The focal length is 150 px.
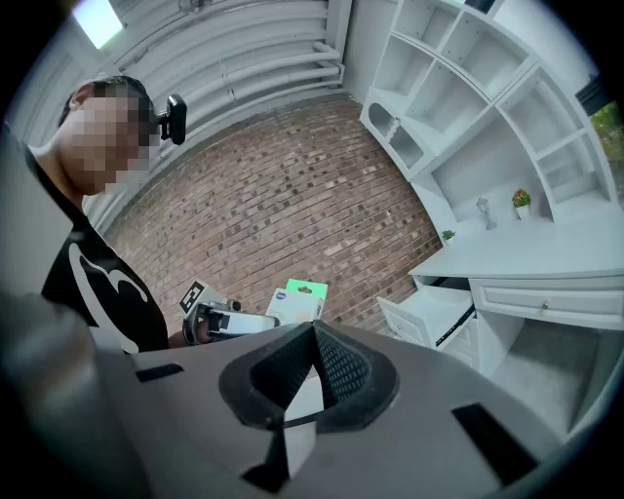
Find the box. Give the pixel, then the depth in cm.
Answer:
[297,301], 20.6 cm

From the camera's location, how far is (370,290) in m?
0.894

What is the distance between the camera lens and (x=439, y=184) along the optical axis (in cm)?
85.8

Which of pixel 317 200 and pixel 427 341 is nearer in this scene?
pixel 427 341

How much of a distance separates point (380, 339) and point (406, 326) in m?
0.651

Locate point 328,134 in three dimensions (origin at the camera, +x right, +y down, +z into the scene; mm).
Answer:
(124, -948, 1040)

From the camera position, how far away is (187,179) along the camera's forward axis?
3.195 ft

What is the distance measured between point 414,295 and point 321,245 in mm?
641

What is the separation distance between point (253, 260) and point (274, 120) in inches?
48.79

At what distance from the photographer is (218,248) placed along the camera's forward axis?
0.909 m

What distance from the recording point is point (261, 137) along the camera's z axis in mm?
1028

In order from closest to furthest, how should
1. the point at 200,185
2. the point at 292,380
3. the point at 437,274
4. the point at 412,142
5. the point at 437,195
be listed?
1. the point at 292,380
2. the point at 437,274
3. the point at 412,142
4. the point at 437,195
5. the point at 200,185

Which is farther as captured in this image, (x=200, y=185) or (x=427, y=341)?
(x=200, y=185)

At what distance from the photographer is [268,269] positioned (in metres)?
0.899

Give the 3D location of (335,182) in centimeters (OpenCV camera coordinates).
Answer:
(16.0, -46.2, 98.0)

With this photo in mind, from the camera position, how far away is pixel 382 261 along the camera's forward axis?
3.014 feet

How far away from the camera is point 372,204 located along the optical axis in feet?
3.174

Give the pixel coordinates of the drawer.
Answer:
(436, 317)

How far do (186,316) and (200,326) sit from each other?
1.09 inches
